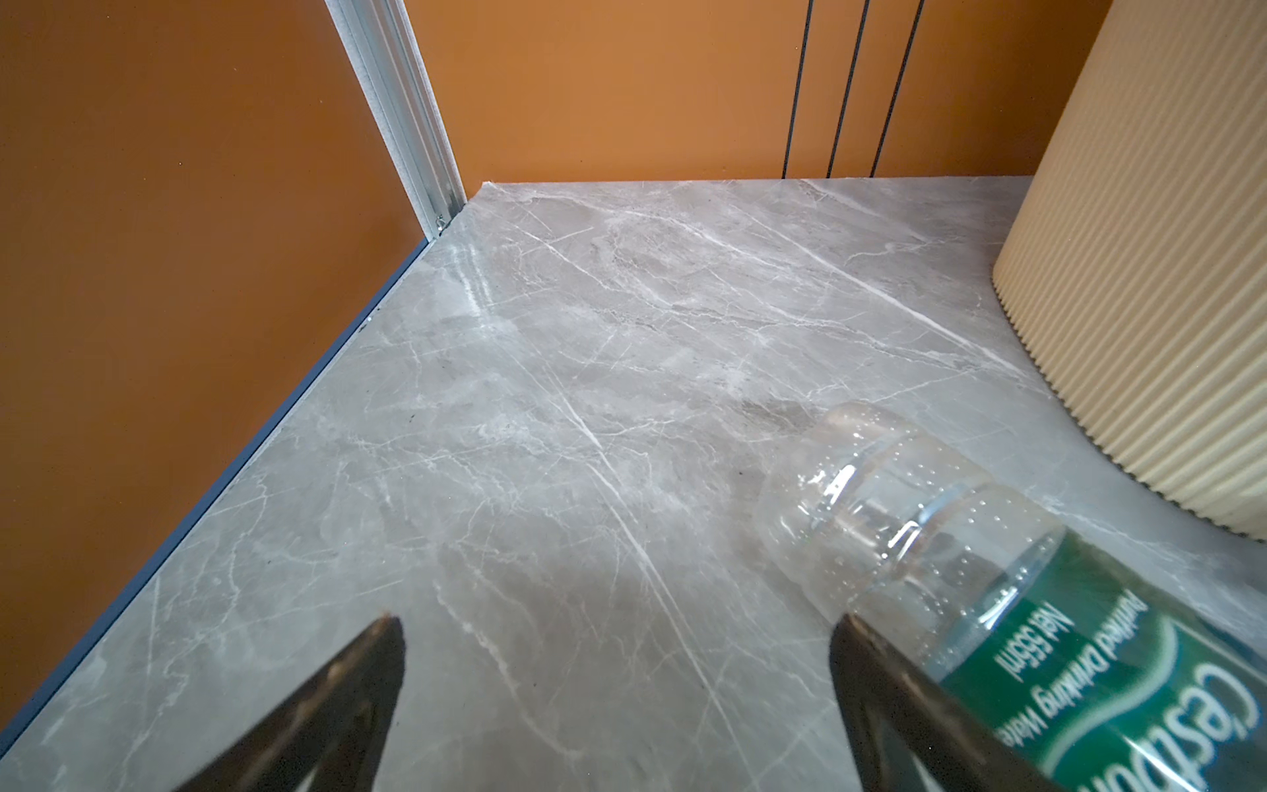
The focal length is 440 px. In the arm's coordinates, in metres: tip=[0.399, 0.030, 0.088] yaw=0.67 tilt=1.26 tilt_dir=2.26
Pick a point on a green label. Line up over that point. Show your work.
Green label: pixel (1072, 647)
Where the gripper would land: (634, 726)
Gap right in the picture ≈ 0.099 m
Gap up in the picture ≈ -0.001 m
Picture right, in the arm's axes = (cos(yaw), sin(yaw)) = (cos(0.67), sin(0.67)) = (0.784, 0.621)
Picture up, in the arm's axes = (-sin(yaw), cos(yaw)) = (-0.621, 0.784)
Move = gap right * picture right + gap up * picture up = 0.099 * (0.784, 0.621) + (-0.001) * (-0.621, 0.784) = (0.078, 0.061) m
New position = tip + move = (0.399, 0.030) + (0.078, 0.061) = (0.477, 0.091) m
Length of the move = sqrt(0.078^2 + 0.061^2) = 0.099 m
Lined up before the move (within 0.02 m)? 0.099 >= 0.02, so no
